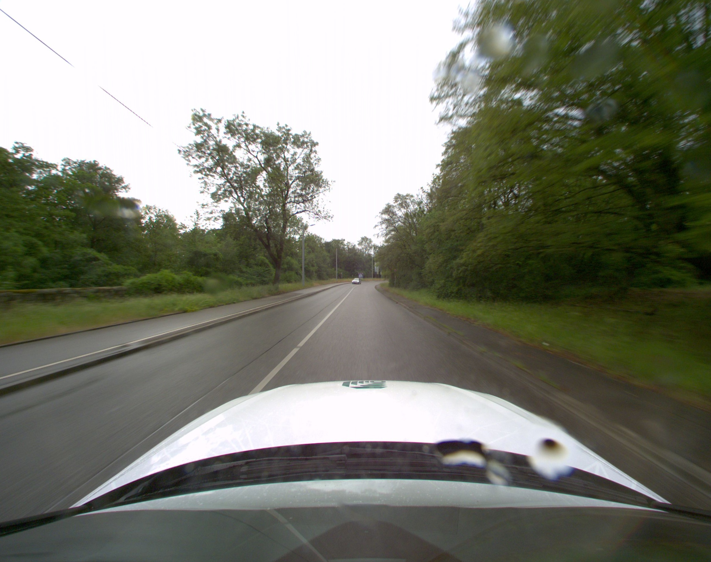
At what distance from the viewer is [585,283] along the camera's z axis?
48.3ft

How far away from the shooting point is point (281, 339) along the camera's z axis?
7.16 metres

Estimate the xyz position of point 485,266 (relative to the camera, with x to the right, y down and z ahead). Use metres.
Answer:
(6.90, -0.72, 14.64)

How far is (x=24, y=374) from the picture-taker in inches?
171

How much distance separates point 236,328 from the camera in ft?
29.3

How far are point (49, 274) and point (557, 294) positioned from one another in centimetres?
3516

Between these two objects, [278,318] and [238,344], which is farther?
[278,318]

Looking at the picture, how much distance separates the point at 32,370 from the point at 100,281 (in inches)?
1150

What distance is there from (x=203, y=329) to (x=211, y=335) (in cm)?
102

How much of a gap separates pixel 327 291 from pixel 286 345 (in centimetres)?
2786

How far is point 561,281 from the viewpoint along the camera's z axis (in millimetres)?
16471

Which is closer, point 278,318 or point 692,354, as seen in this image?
point 692,354

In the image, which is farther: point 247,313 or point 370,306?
point 370,306

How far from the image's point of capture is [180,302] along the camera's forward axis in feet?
42.1

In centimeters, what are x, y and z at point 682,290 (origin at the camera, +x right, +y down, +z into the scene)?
(1499, 51, 1238)

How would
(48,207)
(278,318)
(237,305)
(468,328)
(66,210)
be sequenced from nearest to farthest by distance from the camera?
(468,328)
(278,318)
(237,305)
(48,207)
(66,210)

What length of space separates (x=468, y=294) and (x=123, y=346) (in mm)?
14458

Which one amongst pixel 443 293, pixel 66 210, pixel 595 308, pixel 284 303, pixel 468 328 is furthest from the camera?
pixel 66 210

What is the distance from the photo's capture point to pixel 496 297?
16736mm

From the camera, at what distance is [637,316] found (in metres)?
10.3

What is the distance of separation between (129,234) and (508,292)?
45246mm

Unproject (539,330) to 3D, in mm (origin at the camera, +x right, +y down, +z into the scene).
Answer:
(3823, 1083, 5690)

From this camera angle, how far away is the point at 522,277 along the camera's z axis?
56.8 feet
